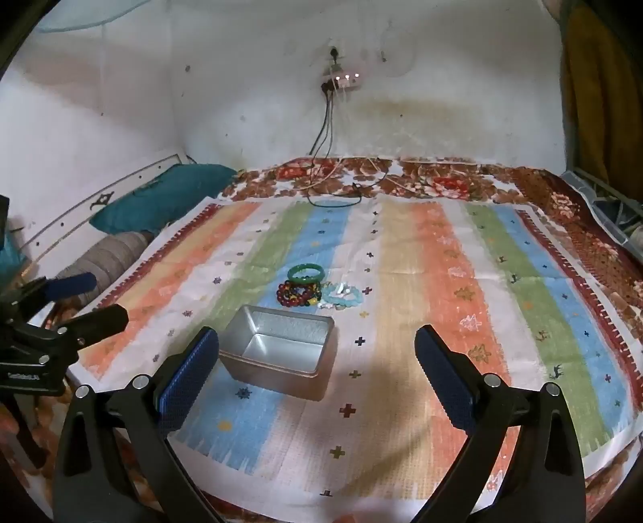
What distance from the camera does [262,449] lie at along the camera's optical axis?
218mm

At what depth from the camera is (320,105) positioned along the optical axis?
0.945m

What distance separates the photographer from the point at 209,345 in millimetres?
97

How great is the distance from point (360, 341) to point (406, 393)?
10.9 centimetres

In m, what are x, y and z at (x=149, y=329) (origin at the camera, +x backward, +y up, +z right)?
(-0.395, -0.132, -0.341)

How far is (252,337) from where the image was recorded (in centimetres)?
37.4

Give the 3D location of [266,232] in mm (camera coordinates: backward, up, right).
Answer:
(-692, 87, -155)

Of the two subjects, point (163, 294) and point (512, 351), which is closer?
point (512, 351)

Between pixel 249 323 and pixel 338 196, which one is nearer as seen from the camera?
pixel 249 323

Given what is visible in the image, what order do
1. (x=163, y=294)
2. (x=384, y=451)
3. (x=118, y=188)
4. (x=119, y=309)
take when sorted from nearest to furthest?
(x=119, y=309), (x=384, y=451), (x=163, y=294), (x=118, y=188)

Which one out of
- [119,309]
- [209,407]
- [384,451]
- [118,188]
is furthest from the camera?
[118,188]

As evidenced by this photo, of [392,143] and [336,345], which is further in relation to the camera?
[392,143]

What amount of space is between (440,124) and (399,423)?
1087 mm

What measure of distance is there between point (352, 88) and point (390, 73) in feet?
0.598

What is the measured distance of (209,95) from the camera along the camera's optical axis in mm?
1002

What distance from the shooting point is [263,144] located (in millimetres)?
1112

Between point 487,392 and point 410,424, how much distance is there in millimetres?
233

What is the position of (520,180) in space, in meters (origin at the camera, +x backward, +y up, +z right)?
(-0.746, 0.348, 0.839)

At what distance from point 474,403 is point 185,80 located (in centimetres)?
162.9

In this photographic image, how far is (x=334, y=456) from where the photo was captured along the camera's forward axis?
0.684 ft

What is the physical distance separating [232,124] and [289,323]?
1.159 m

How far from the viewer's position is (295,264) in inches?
21.53

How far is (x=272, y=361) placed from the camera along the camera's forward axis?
34.0 centimetres
